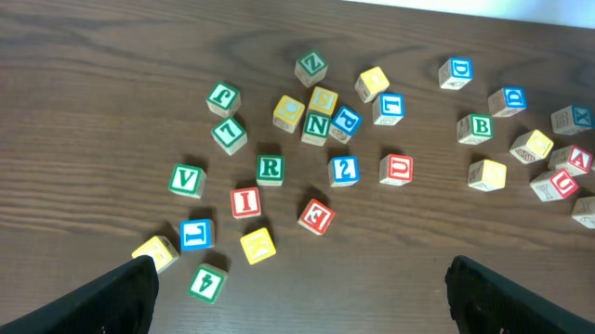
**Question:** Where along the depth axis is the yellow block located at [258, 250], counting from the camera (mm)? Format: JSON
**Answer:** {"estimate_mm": 320}

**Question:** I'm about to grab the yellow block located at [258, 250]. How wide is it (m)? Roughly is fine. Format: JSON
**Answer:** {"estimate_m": 0.03}

